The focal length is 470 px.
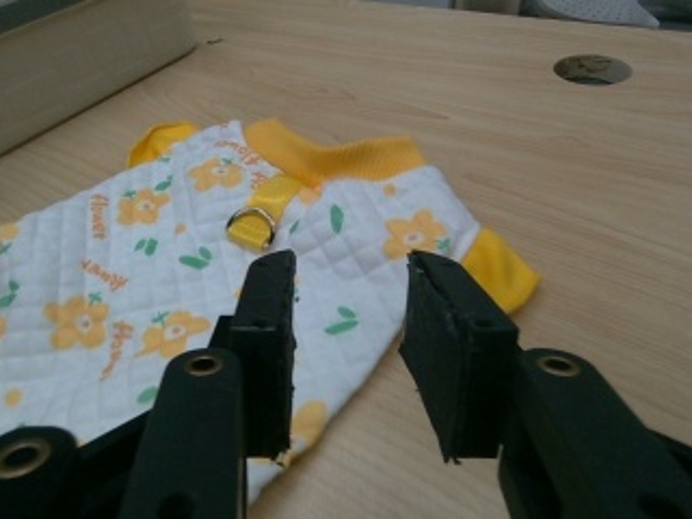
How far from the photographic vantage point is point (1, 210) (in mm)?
277

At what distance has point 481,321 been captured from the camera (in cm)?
7.5

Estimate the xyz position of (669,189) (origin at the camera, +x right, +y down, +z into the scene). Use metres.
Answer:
(0.160, -0.035, 0.245)

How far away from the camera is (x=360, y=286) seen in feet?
0.67

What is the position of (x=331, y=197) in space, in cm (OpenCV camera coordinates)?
(-0.7, -2.9, 22.4)

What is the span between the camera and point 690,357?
0.588 ft

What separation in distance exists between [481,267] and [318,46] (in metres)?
0.30

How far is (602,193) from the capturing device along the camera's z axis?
247mm

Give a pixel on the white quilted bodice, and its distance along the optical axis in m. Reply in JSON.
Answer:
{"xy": [178, 293], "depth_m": 0.205}

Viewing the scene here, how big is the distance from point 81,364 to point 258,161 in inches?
5.23

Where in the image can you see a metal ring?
[251,225]

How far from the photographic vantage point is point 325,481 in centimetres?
15.5

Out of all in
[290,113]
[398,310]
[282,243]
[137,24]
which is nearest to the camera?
[398,310]

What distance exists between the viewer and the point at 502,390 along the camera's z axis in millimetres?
75

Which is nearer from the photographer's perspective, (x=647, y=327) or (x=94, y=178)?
(x=647, y=327)

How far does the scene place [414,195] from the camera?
22.7cm

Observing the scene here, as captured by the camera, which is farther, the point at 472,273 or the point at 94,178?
the point at 94,178

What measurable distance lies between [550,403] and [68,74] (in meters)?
0.40

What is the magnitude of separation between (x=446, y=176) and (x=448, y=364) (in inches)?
7.94
